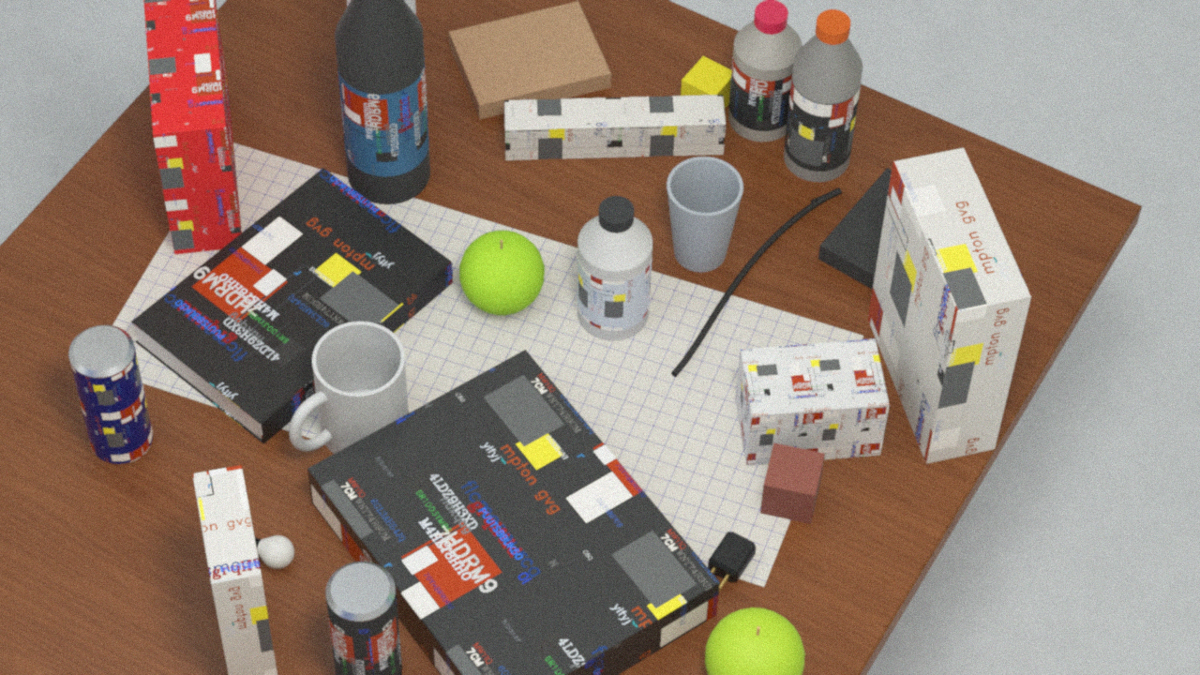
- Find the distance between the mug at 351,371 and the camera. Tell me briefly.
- It's roughly 229cm from the lens.
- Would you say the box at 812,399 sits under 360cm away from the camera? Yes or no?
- Yes
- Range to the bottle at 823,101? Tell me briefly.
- Depth: 238cm.
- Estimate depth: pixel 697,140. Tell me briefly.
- 247cm from the camera.
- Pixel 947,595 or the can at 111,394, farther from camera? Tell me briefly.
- Farther: pixel 947,595
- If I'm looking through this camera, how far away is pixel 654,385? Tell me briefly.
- I'd estimate 233cm.
